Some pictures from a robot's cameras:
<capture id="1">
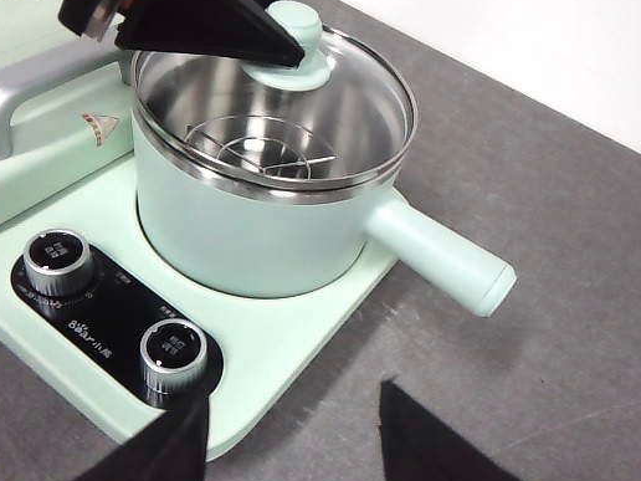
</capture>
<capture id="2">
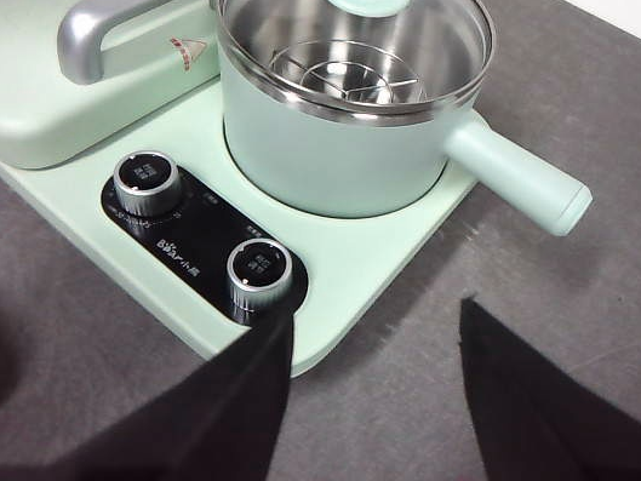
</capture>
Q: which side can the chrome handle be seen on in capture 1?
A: Left.
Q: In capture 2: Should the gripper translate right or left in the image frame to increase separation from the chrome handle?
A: Right.
